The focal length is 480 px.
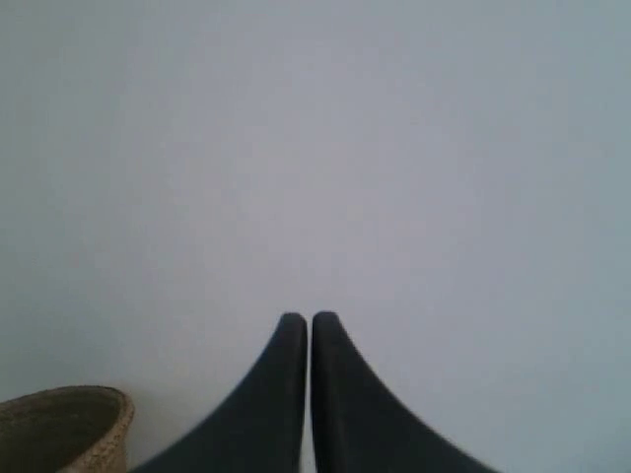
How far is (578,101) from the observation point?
58.9cm

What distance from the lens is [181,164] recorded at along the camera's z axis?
583mm

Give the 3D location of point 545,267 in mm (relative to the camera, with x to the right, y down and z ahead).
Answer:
(290, 67, 613)

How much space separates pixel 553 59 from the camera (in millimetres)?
581

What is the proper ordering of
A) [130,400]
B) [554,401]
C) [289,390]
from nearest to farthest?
[289,390] < [130,400] < [554,401]

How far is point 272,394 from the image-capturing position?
79 mm

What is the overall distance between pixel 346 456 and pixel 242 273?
0.552m

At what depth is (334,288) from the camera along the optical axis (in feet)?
2.001

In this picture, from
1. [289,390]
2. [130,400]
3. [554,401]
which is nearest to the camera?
[289,390]

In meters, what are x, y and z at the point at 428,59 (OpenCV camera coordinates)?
(0.135, -0.182, 0.575)

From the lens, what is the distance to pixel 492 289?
0.616 metres

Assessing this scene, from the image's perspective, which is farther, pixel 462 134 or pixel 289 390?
pixel 462 134

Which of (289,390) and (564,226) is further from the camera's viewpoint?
(564,226)

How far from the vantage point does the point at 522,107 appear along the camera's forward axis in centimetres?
58.7

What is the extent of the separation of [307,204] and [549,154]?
0.301m

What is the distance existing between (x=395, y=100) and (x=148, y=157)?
30.2cm

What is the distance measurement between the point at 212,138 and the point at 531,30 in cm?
39.7

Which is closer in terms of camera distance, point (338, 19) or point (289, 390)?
point (289, 390)

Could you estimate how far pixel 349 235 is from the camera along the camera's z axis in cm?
60.1

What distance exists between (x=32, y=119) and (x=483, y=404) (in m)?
0.658

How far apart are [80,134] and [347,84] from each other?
32.0 centimetres

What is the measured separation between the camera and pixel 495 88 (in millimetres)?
583

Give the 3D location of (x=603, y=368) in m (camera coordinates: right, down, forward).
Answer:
(0.374, 0.199, 0.633)
